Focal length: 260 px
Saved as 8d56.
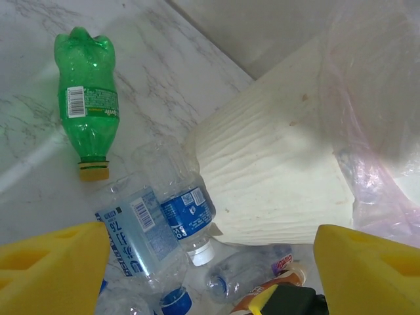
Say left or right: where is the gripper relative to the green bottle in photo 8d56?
Right.
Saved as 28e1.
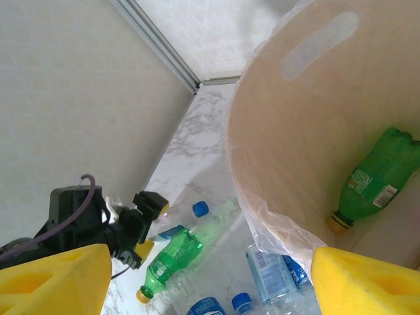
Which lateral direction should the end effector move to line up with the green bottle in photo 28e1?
Right.
